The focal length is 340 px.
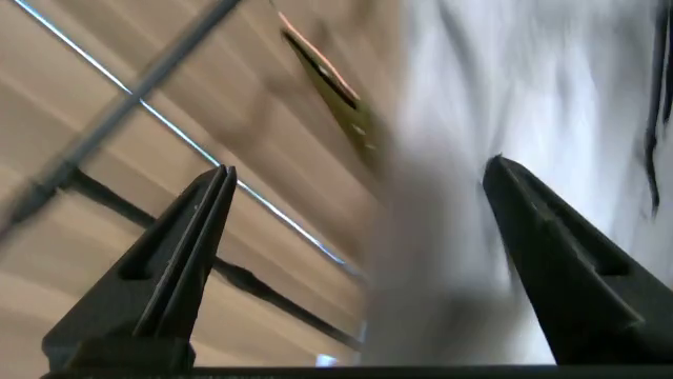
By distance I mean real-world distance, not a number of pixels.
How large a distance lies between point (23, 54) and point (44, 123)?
0.099 metres

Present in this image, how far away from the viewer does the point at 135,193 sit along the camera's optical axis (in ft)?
2.062

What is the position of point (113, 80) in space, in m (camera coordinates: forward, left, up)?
(0.545, 0.353, 0.176)

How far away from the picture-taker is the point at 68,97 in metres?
0.523

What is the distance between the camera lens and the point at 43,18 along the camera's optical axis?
0.478 metres

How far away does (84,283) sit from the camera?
65.2 centimetres

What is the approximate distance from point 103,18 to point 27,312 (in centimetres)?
53.4

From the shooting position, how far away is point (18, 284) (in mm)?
592

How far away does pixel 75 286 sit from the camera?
25.30 inches

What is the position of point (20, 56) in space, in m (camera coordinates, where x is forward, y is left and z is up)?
(0.477, 0.439, 0.187)

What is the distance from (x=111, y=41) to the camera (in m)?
0.526

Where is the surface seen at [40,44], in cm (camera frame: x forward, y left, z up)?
(48.4, 41.7, 20.7)

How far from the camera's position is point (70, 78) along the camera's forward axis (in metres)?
0.515

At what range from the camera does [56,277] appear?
62.0 cm
